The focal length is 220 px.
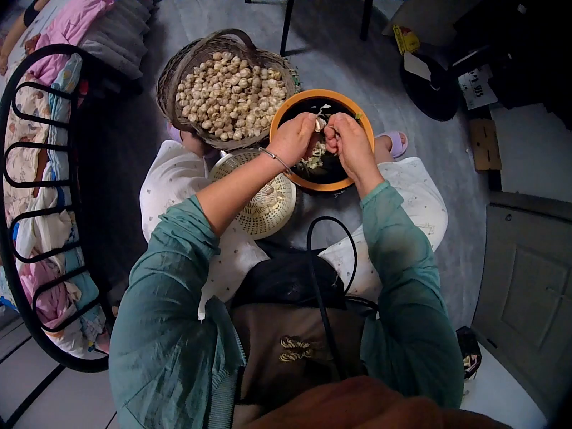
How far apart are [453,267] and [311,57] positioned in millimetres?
1204

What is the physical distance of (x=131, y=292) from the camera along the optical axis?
19.4 centimetres

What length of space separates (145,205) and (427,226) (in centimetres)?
54.4

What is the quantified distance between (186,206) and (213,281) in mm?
167

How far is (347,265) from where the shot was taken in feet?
1.464

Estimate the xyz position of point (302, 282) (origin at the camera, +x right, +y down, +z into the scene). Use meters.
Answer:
(0.028, 0.116, 0.363)

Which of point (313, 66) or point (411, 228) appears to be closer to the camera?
point (411, 228)

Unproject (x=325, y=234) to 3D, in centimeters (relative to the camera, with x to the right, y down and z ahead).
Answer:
(15.6, 7.7, 84.8)

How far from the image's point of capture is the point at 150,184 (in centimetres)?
35.5

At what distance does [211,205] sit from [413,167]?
0.507m

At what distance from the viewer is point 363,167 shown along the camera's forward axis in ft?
1.114

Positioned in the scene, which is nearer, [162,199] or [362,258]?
[162,199]

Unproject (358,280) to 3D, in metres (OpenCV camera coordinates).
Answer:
(0.153, 0.136, 0.427)

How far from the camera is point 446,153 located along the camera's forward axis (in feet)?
2.605

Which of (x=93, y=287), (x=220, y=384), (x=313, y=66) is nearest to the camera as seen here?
(x=220, y=384)

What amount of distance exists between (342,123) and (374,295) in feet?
1.114

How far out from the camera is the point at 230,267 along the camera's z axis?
41.7 centimetres

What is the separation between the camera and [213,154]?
2.623 ft

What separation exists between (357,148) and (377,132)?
1.851 ft

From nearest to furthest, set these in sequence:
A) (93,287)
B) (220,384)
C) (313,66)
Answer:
1. (220,384)
2. (93,287)
3. (313,66)

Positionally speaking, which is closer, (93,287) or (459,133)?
(93,287)

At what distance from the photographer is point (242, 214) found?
81.8 centimetres

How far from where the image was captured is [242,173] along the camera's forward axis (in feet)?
1.114
